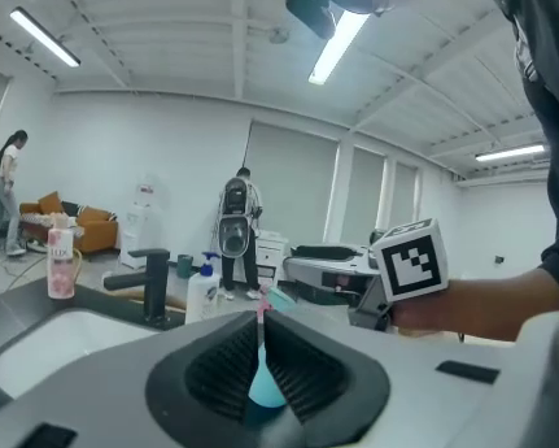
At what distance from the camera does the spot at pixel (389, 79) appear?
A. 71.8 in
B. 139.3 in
A

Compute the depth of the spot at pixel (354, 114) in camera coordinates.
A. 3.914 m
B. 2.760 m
B

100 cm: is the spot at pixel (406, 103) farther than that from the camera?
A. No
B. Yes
B

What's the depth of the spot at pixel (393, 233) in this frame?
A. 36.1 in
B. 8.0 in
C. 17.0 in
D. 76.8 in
B

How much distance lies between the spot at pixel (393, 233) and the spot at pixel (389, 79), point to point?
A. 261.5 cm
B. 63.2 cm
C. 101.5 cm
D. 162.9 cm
A

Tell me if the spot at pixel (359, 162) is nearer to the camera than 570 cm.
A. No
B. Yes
B

